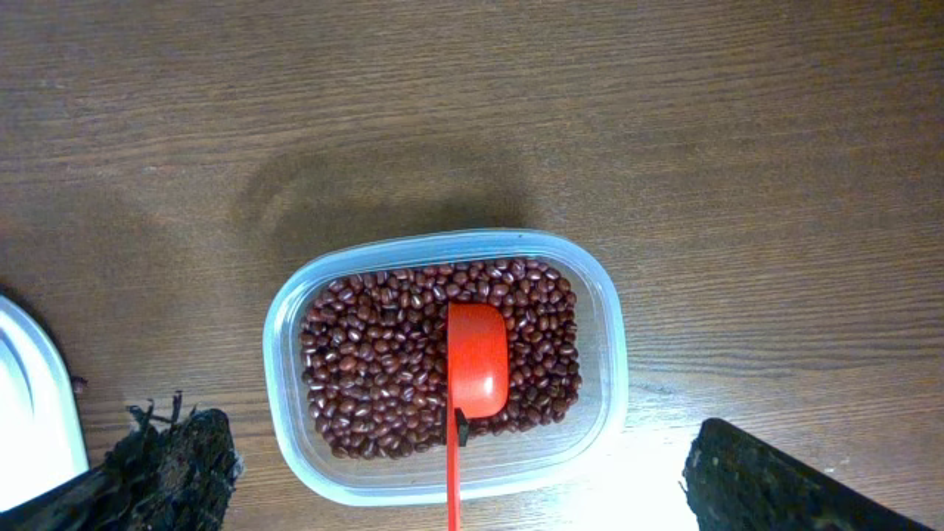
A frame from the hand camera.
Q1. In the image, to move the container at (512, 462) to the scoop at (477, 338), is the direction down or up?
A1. Up

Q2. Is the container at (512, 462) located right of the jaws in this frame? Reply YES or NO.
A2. YES

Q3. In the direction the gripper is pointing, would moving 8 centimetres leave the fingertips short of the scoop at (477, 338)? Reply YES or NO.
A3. YES

